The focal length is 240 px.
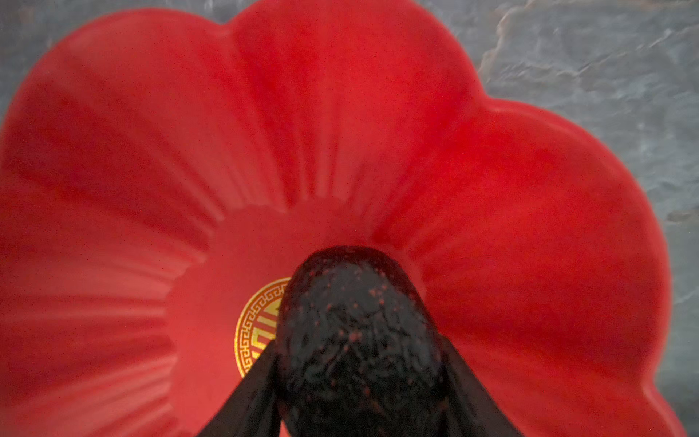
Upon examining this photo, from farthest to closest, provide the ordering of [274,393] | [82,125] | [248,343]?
[248,343] > [82,125] > [274,393]

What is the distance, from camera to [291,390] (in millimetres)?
66

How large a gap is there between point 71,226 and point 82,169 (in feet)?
0.073

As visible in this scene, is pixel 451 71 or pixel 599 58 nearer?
pixel 451 71

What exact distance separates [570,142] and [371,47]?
0.067m

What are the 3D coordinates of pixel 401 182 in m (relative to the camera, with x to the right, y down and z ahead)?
(0.021, -0.013, 0.106)

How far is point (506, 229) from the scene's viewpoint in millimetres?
91

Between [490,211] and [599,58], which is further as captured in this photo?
[599,58]

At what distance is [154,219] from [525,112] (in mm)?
149

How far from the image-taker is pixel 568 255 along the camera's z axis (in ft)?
0.266

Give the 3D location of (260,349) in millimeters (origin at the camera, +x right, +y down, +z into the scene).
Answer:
(-45, 62, 121)

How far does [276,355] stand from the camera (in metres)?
0.075

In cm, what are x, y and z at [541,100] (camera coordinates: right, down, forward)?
(9.6, -5.4, 12.4)

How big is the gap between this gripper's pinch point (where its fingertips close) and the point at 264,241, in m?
0.065

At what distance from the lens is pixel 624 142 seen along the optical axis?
121mm

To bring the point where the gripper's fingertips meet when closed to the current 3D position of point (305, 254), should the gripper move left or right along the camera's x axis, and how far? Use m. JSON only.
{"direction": "left", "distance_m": 0.022}

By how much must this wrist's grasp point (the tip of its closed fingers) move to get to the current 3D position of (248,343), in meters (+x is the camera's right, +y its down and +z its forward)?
(-0.050, 0.008, 0.027)

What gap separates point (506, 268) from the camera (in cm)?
9.4

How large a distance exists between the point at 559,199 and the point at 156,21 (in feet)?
0.465

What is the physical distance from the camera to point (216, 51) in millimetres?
84

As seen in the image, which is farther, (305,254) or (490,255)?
(305,254)

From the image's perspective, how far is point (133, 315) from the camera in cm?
11.5

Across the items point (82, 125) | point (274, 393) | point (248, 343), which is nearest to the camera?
point (274, 393)

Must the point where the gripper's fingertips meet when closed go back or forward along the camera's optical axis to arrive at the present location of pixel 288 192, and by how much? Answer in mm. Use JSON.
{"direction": "forward", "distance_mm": 25}

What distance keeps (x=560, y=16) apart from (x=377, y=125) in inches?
4.68

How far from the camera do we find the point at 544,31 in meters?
0.126

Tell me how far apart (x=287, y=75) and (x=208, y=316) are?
0.367 ft
